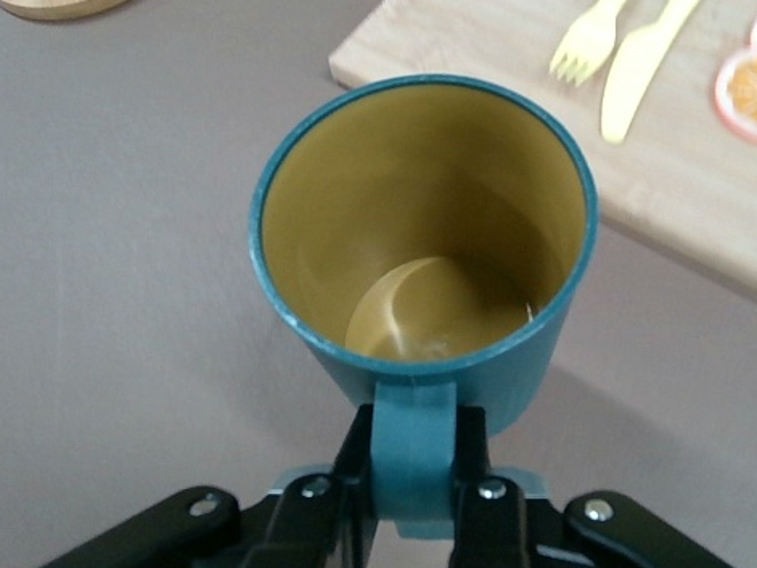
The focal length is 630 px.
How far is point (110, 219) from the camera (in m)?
0.328
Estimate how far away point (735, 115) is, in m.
0.315
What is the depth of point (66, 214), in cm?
33.1
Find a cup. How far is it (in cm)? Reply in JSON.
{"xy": [423, 242], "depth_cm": 20.8}
